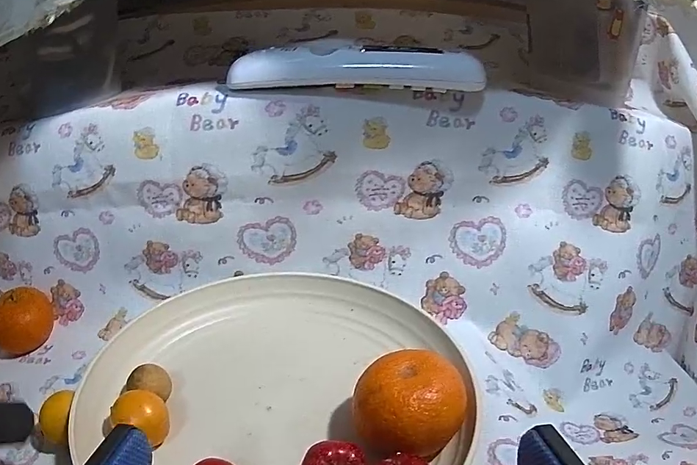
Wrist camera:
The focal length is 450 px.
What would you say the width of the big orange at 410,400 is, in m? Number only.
0.049
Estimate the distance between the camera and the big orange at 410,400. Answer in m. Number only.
0.176
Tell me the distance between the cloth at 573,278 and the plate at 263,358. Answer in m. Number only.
0.199
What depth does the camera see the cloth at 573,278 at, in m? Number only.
0.259
